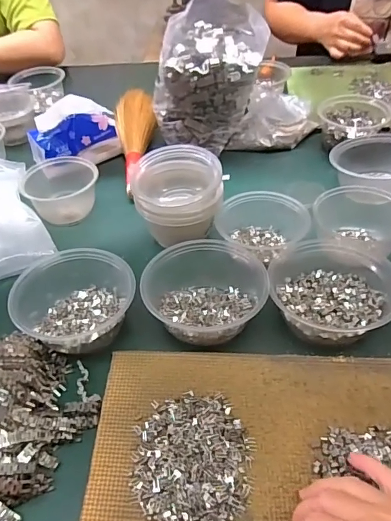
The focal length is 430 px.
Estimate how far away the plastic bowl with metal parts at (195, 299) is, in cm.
49.7
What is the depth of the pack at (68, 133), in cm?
73.8
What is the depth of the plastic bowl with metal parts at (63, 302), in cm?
49.9
